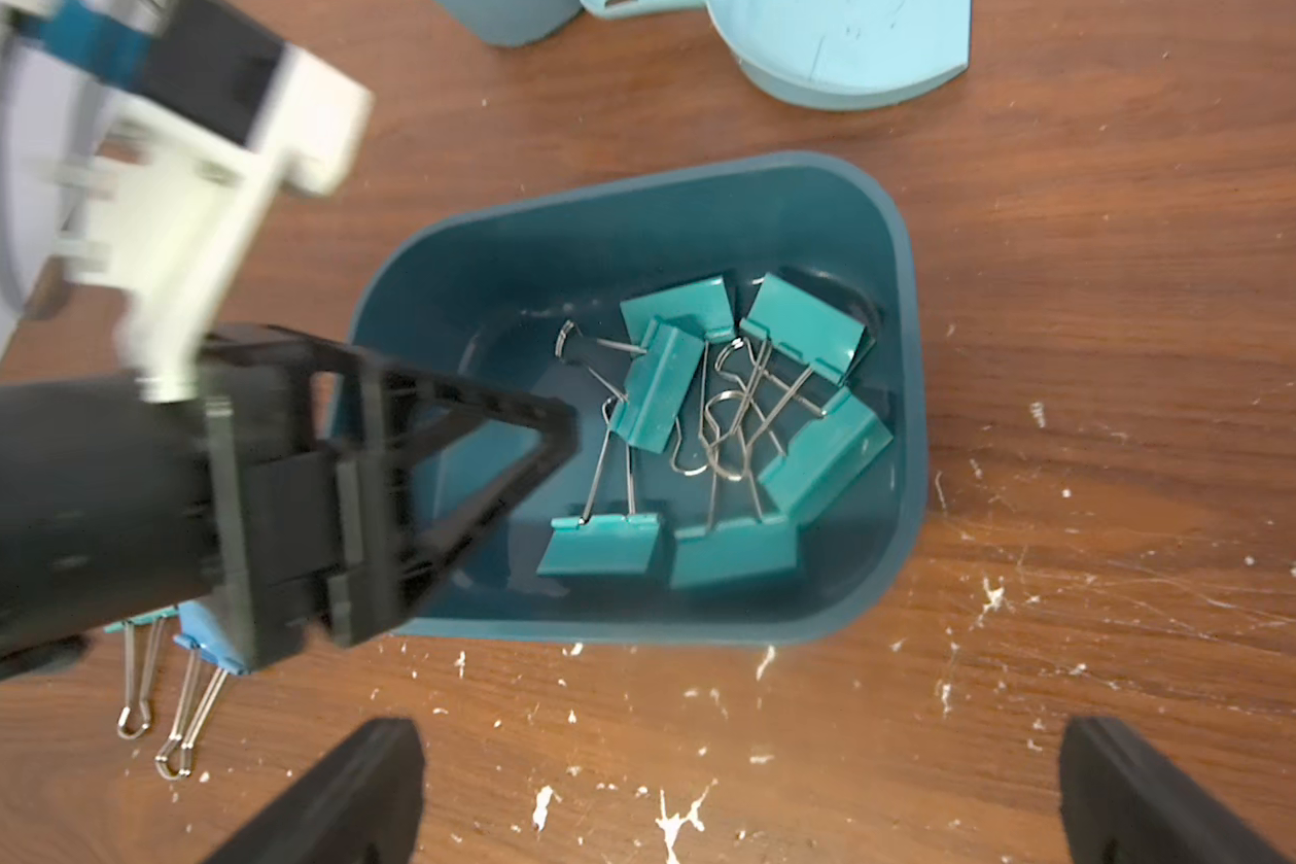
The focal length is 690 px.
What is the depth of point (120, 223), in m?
0.167
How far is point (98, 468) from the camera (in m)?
0.154
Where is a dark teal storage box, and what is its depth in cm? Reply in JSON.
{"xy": [469, 299], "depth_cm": 34.8}
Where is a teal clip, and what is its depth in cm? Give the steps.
Location: (696, 307)
Edge pixels: (628, 332), (731, 306)
Size in pixels = sqrt((731 - 628)^2 + (332 - 306)^2) = 106 px
True size ≈ 5.1 cm
Depth = focal length * true size / size in pixels = 690 * 5.1 / 106 = 33.2 cm
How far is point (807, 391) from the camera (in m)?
0.300
